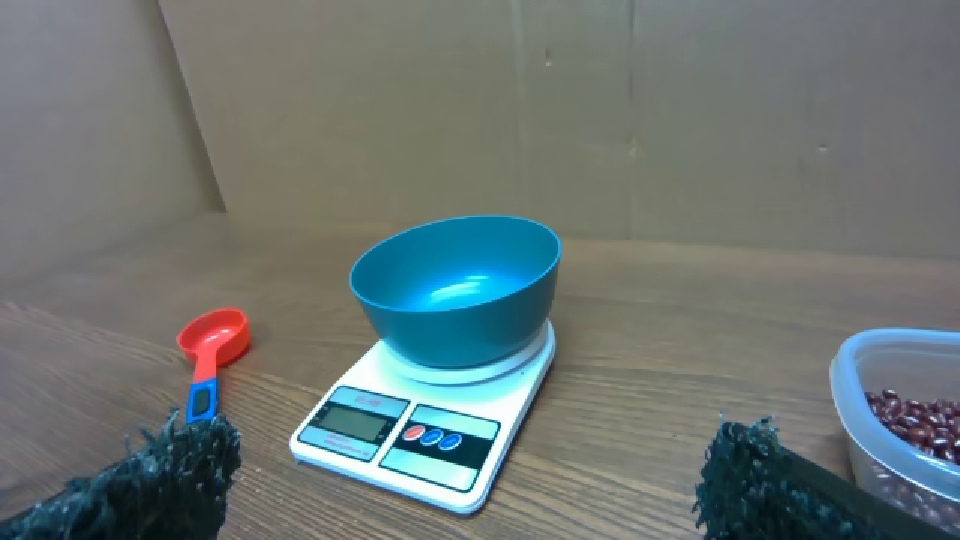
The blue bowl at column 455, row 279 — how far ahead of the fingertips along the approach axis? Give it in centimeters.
The blue bowl is 34.9 cm ahead.
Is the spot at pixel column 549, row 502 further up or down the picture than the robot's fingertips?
The spot at pixel column 549, row 502 is further down in the picture.
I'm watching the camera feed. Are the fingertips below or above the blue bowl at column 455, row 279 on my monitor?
The fingertips appear below the blue bowl at column 455, row 279 in the photo.
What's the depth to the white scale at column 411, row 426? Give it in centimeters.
34.1 cm from the camera.
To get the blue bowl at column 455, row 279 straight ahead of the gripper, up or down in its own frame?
It's down.
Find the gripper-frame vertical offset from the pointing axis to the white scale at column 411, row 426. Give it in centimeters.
Shift 17.2 cm down.
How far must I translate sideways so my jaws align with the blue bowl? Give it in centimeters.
From here, 2.2 cm to the left.
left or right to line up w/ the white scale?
Left, no doubt.
